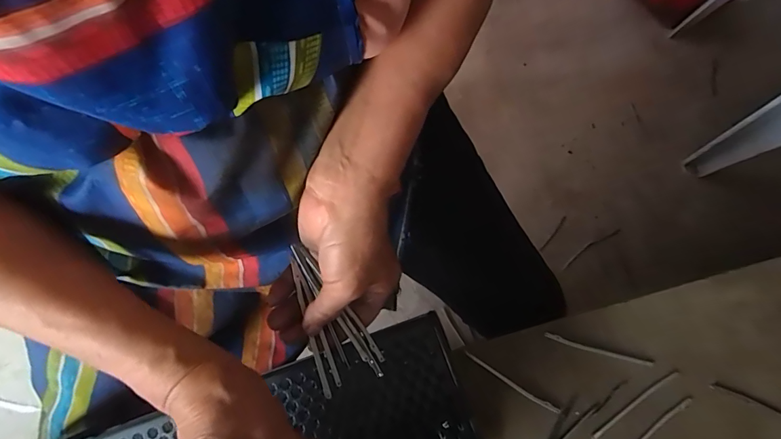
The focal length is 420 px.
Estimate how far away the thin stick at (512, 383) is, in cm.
42.0
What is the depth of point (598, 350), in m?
0.42
